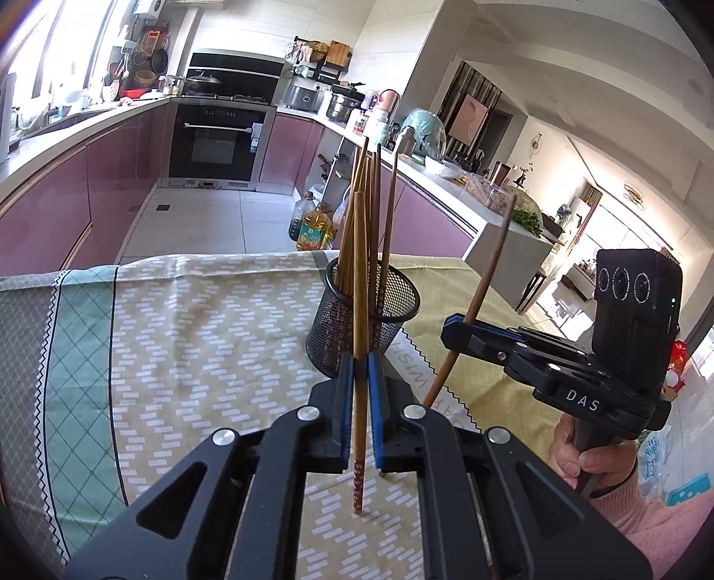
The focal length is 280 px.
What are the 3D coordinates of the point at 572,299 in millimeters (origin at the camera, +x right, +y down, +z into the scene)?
(3448, 165, 3453)

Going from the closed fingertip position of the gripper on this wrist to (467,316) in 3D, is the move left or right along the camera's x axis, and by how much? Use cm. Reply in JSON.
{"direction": "right", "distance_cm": 6.6}

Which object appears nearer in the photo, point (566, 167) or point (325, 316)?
point (325, 316)

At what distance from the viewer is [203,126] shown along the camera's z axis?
1.60m

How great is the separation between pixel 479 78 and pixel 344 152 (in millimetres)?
2871

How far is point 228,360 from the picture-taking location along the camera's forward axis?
232 millimetres

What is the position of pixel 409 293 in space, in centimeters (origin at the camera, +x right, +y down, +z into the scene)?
(4.8, 0.5, 25.9)

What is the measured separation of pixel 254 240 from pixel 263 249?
4.18 inches

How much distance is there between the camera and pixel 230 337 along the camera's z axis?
251mm

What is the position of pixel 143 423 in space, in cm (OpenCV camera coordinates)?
(-17.2, 10.7, 14.9)

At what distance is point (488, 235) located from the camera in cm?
75.2

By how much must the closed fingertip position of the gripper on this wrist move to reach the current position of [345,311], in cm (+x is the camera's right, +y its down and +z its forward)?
(-1.0, -1.7, 8.9)

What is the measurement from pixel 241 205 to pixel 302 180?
1.871 ft

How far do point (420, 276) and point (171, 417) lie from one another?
42.1cm

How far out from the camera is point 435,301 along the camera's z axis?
0.43 meters

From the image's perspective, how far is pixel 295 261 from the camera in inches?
14.27

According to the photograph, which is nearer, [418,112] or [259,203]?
[418,112]

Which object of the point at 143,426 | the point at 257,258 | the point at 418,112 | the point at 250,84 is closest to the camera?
the point at 143,426

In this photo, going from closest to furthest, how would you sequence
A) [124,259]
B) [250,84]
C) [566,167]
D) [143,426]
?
[143,426], [124,259], [250,84], [566,167]

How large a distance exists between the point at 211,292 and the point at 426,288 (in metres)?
0.33

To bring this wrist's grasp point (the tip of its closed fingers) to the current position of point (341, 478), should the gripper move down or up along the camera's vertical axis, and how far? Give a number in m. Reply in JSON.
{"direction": "down", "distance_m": 0.119}

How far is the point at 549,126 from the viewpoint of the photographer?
3.14 m

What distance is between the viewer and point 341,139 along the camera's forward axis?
159.9cm

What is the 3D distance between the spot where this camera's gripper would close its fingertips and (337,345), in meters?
0.11

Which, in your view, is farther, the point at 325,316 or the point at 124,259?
the point at 124,259

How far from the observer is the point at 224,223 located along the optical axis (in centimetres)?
168.8

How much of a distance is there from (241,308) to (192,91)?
233.3cm
